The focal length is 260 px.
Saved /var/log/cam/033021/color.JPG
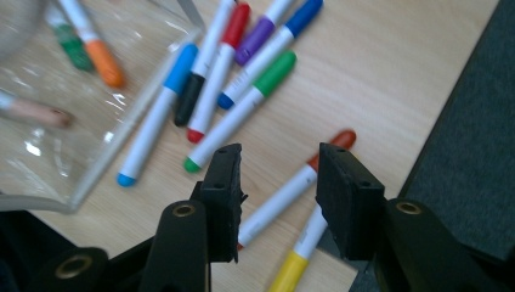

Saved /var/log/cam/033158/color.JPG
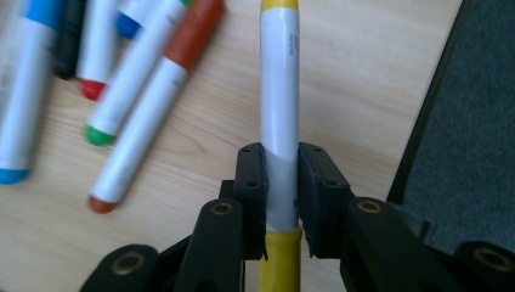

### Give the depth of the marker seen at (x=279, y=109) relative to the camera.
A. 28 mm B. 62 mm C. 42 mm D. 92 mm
D

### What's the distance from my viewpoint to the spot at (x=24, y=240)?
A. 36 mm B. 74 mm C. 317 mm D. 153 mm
D

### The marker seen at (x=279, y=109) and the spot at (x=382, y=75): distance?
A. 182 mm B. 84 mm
B

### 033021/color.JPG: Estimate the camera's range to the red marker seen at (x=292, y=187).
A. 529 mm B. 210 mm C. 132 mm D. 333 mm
B

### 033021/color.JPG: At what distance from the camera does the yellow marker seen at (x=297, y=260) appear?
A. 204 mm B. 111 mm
A

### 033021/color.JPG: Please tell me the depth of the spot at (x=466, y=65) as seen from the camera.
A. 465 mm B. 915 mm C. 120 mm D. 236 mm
D

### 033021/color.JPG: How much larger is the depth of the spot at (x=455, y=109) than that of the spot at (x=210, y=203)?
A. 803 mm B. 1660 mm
A

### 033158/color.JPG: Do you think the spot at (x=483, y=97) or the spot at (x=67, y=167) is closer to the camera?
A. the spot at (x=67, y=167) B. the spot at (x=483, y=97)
A

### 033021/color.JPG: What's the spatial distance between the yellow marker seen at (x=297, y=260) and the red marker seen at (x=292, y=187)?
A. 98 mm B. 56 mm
B

